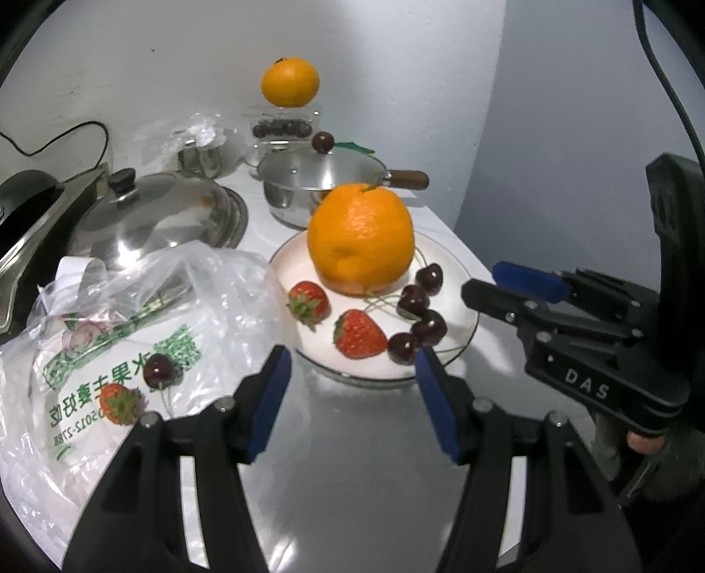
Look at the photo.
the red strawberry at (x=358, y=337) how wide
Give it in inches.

Around 1.5 in

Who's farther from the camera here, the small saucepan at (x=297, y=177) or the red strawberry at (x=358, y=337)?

The small saucepan

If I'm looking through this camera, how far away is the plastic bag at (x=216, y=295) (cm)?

Around 17.3 cm

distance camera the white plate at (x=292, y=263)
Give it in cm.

Around 25.0 cm

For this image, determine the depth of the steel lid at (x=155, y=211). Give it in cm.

Around 23.7 cm

